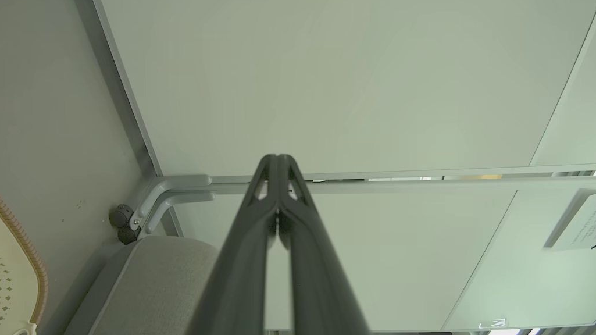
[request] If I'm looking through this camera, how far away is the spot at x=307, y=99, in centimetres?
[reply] approx. 74.8 centimetres
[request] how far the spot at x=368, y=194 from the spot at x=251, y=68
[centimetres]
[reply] approx. 55.1 centimetres
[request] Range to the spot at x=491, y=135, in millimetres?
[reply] approx. 829 millimetres
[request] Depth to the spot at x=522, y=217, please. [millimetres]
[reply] approx. 1042 millimetres
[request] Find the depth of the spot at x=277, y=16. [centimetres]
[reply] approx. 61.8 centimetres
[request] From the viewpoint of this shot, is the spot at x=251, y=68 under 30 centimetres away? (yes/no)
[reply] no
